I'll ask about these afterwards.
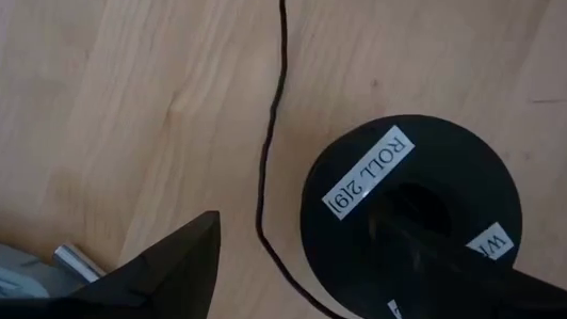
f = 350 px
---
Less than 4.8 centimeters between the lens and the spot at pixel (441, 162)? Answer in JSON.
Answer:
{"result": false}
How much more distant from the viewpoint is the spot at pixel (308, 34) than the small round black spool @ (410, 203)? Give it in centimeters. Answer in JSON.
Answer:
{"result_cm": 3.6}
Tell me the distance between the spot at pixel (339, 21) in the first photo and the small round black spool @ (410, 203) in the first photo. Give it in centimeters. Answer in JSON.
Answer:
{"result_cm": 8.0}
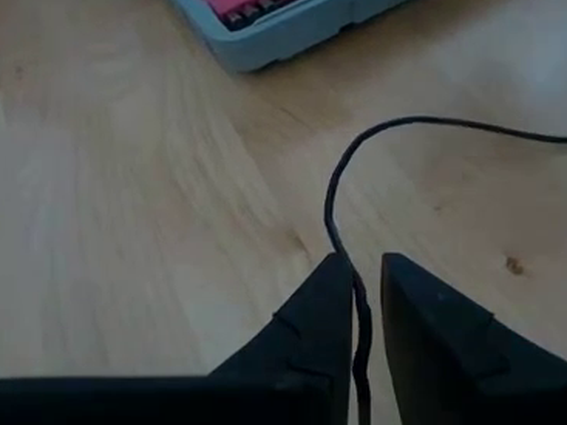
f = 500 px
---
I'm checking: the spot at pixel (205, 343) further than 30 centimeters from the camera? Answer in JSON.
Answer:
{"result": false}
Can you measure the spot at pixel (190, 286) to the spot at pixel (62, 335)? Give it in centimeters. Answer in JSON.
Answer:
{"result_cm": 4.3}
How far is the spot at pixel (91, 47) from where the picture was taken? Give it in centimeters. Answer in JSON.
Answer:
{"result_cm": 25.1}
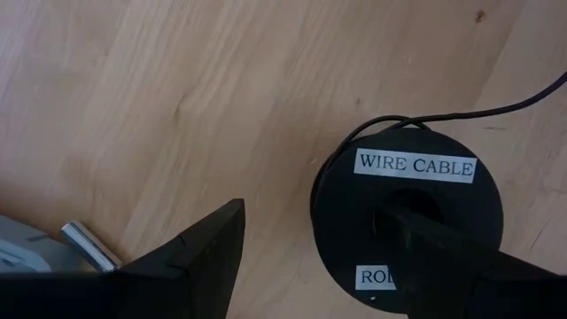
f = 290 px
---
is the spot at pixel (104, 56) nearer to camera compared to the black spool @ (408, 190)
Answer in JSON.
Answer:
{"result": false}
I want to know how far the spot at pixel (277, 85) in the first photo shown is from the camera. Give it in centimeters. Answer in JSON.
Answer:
{"result_cm": 14.5}
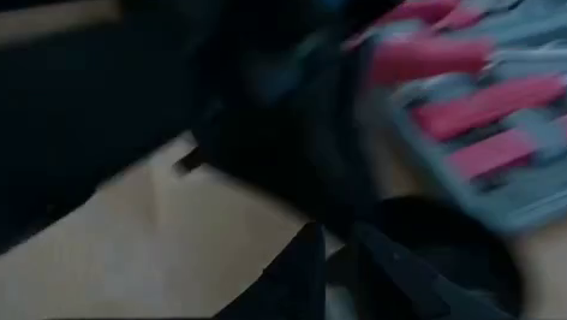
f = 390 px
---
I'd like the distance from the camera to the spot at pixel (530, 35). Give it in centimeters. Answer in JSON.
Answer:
{"result_cm": 25.7}
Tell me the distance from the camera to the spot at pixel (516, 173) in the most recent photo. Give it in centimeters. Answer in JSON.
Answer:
{"result_cm": 20.4}
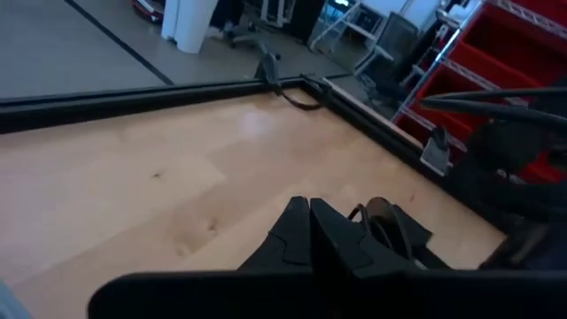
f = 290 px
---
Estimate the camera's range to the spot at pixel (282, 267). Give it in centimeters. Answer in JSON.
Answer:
{"result_cm": 5.9}
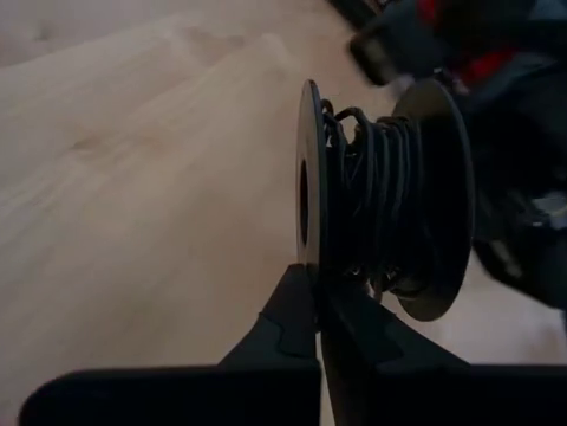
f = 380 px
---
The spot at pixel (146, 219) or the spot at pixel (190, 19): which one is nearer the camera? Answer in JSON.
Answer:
{"result": "spot at pixel (146, 219)"}
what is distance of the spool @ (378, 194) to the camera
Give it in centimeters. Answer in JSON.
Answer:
{"result_cm": 10.0}
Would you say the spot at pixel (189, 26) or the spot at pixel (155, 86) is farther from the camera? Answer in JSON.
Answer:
{"result": "spot at pixel (189, 26)"}
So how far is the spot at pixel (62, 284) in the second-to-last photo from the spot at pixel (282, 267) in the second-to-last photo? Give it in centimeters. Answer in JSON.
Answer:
{"result_cm": 17.3}
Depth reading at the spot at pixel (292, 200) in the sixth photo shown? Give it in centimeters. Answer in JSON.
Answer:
{"result_cm": 25.9}
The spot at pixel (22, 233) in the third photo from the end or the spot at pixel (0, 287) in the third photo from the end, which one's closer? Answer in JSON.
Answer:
{"result": "spot at pixel (22, 233) in the third photo from the end"}
